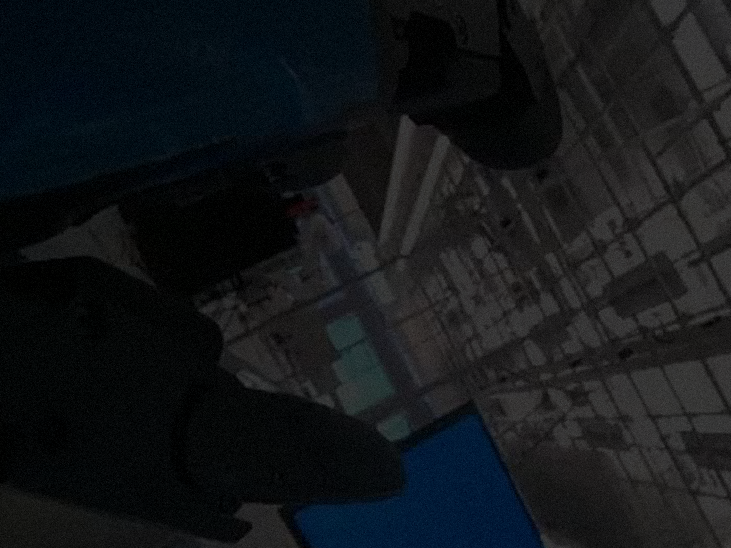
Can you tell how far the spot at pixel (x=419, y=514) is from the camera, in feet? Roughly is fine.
4 ft.

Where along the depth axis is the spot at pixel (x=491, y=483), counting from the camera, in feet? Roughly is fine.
I'd estimate 4 ft.

